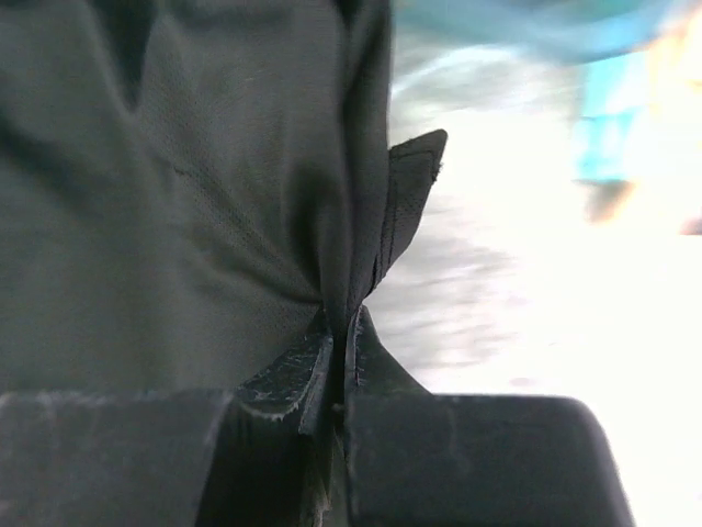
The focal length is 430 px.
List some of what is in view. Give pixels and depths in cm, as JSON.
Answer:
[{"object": "black t-shirt", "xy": [187, 221], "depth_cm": 19.6}]

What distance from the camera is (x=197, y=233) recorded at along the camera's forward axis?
7.74 inches

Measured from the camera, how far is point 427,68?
0.23 m

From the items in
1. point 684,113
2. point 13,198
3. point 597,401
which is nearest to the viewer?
point 13,198

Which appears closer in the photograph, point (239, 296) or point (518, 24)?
point (239, 296)

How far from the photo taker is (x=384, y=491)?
1.15 inches

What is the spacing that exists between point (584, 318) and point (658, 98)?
0.14 meters

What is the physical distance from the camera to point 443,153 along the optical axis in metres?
0.22

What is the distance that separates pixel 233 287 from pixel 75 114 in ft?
0.33

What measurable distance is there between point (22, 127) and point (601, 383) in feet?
1.22

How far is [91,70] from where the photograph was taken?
0.598ft

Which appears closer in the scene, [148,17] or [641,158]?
[148,17]

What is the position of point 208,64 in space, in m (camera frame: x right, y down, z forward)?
(-0.067, -0.088, 0.190)

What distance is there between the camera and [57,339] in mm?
194

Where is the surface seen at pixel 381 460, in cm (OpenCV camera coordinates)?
(0.1, 1.4, 3.0)

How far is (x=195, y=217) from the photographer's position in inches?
7.69

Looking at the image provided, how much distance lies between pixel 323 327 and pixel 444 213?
148 mm

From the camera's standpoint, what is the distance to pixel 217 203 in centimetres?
19.5
